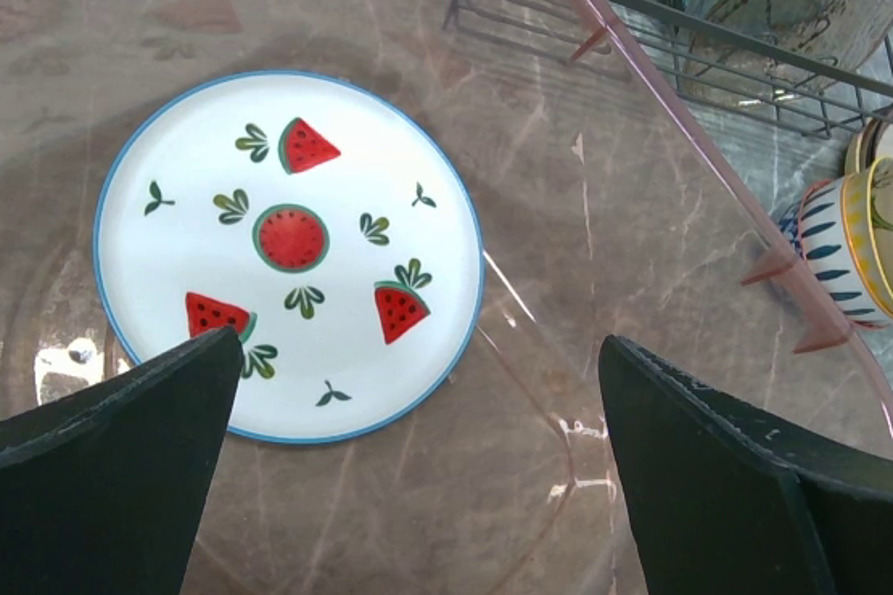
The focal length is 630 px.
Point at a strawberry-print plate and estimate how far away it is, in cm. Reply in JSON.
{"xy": [277, 208], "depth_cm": 34.9}
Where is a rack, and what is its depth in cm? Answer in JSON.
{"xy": [531, 18], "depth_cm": 47.6}
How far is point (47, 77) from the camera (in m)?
0.328
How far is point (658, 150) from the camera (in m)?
0.494
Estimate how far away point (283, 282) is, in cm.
33.9
